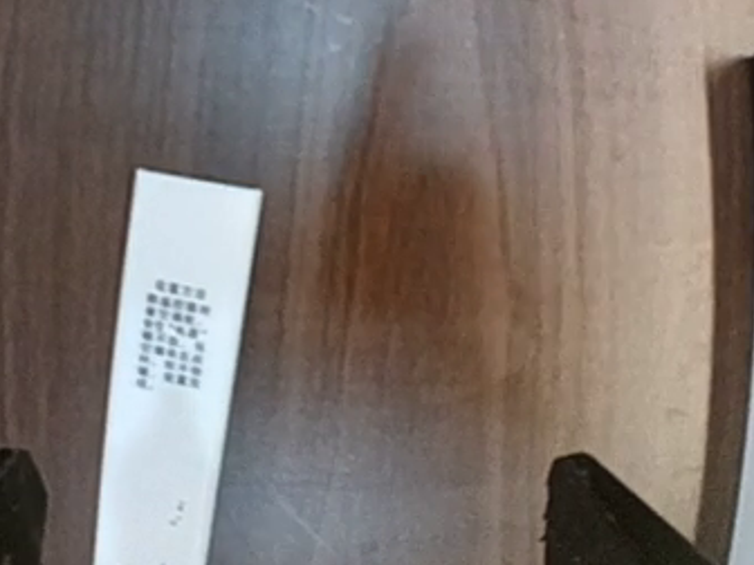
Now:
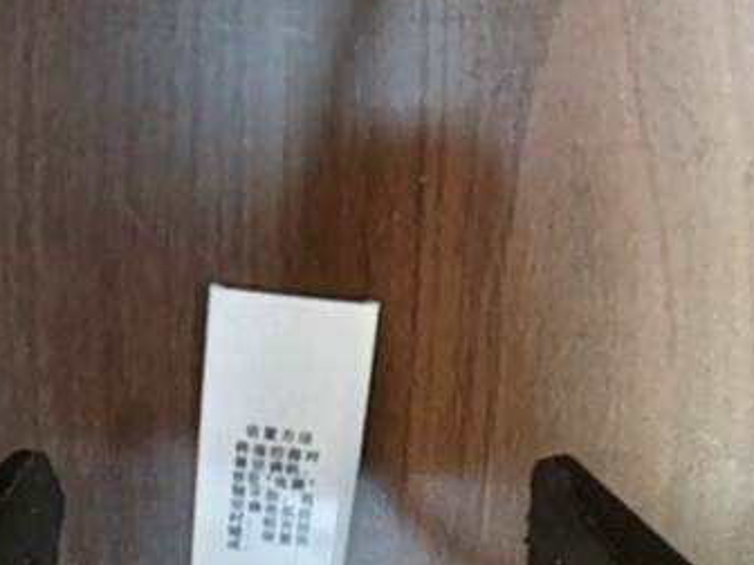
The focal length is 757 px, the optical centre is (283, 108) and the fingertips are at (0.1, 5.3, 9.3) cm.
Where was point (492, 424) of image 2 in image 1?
[351, 299]
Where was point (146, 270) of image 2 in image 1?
[93, 158]
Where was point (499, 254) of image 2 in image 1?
[360, 162]
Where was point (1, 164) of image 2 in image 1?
out of view
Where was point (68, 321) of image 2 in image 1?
[31, 197]
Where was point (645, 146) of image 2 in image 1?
[486, 86]
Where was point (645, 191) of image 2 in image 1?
[485, 121]
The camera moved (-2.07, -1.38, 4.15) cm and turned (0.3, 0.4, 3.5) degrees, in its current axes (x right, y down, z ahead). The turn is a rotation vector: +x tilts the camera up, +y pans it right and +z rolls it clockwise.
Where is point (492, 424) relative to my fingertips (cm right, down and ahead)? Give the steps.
In image 1: (351, 299)
Lens distortion: too large to triangulate
Depth ~ 12.5 cm
Right of the camera ~ 3.8 cm
Down from the camera ~ 5.7 cm
From the fingertips = (right, down, depth) - fingertips = (3.8, 5.7, 12.5) - (0.1, 5.3, 9.3) = (3.7, 0.4, 3.2) cm
Between the fingers? no
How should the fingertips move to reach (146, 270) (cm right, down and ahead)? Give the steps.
In image 1: (93, 158)
Lens distortion: small
With the camera's turn undone = (93, 158) rotated by (-0.3, -0.4, -3.5) degrees = (91, 174)
Parallax in y = 174 - 270 = -96 px
Pixels from centre = 174 - 108 = 66 px
Depth = (focal length * move down - pixels from centre * move ahead) / parallax = (757 * (-1.38) - 66 * 4.15) / (-96) = (-1044.66 - 273.9) / (-96) = -1318.56 / (-96) = 13.7 cm
Right of the camera = (x - centre x) * depth / focal length = (146 - 283) * 13.7 / 757 = -2.5 cm
Down from the camera = (y - centre y) * depth / focal length = (270 - 108) * 13.7 / 757 = 2.9 cm
From the fingertips = (right, down, depth) - fingertips = (-2.5, 2.9, 13.7) - (0.1, 5.3, 9.3) = (-2.6, -2.4, 4.4) cm
Between the fingers? no
